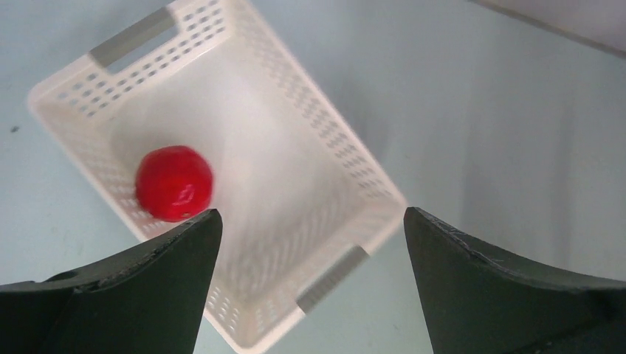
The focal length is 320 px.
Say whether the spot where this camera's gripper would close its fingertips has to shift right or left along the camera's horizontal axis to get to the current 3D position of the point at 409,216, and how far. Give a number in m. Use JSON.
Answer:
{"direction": "right", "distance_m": 0.044}

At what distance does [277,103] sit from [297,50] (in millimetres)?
75

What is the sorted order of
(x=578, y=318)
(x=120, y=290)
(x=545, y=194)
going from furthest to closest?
(x=545, y=194) > (x=120, y=290) > (x=578, y=318)

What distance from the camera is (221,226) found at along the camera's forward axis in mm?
153

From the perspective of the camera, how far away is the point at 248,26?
326 mm

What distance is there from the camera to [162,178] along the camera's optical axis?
0.285 meters

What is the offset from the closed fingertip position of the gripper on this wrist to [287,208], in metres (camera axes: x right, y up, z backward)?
(-0.031, -0.017, -0.222)

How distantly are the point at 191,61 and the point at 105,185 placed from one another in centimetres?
17.1

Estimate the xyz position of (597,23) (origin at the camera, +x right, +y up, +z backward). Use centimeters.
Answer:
(41.1, 22.4, -46.0)

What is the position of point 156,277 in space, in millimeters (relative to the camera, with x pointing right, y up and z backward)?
(-45, -28, -89)

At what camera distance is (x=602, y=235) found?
46.1 centimetres

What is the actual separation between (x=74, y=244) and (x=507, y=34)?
2.021 ft

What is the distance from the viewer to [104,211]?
1.099ft

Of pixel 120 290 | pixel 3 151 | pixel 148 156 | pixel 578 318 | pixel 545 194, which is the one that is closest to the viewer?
pixel 578 318

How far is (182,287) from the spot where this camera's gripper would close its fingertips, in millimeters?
63

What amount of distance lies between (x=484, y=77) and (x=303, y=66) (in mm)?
260

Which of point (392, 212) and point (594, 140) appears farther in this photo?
point (594, 140)

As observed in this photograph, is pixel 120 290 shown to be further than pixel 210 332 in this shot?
No

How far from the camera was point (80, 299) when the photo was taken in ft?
0.201

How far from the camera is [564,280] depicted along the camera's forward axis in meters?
0.065

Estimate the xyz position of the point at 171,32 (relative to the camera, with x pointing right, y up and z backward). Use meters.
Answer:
(-0.139, 0.140, -0.305)

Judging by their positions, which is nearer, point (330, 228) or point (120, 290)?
point (120, 290)

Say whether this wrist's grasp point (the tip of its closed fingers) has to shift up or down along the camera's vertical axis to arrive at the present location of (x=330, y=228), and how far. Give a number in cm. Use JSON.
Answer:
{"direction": "down", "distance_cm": 4.2}

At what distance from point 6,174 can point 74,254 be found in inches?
4.15

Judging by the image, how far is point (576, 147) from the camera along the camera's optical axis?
0.467 metres

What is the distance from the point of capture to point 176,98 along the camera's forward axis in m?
0.356

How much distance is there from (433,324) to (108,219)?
344 mm
